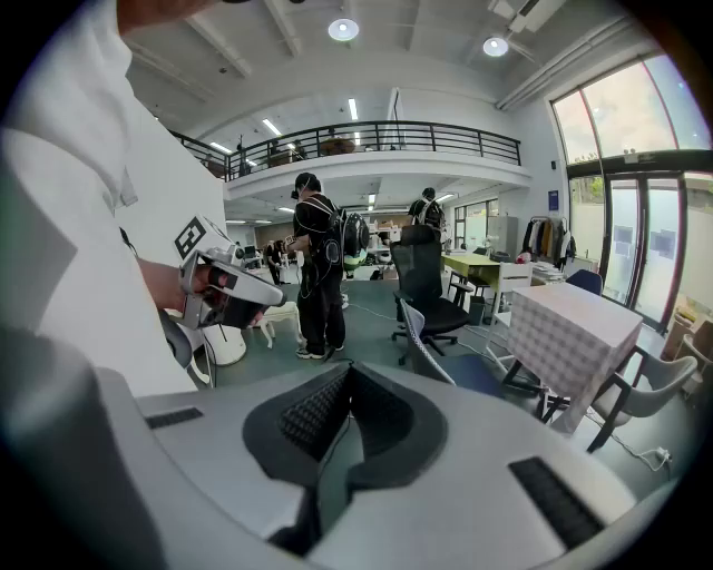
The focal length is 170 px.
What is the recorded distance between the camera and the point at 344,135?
3249 millimetres

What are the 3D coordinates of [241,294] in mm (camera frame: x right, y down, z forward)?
(-145, 15, 191)

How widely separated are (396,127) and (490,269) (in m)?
3.600

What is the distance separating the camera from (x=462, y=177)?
121.12 inches

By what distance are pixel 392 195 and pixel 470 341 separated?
460.7 centimetres

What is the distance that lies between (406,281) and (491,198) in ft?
17.750

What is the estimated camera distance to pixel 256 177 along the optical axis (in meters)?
3.384

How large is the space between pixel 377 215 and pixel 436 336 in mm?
4388

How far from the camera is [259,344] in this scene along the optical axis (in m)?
1.829

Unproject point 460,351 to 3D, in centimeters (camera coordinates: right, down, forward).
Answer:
(101.7, 65.9, 141.0)

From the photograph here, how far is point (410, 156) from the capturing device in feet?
9.361

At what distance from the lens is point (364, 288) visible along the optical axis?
11.351ft

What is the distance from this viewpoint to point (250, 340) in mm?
1913

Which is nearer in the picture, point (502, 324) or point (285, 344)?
point (502, 324)

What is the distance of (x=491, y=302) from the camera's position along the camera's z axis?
195.1 centimetres

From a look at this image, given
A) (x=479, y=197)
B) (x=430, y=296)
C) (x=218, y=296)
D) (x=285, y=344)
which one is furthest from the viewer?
(x=479, y=197)

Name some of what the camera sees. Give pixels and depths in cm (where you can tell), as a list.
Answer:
- chair [464, 369]: 77.4 cm
- table [578, 324]

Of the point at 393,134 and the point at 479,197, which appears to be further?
the point at 479,197
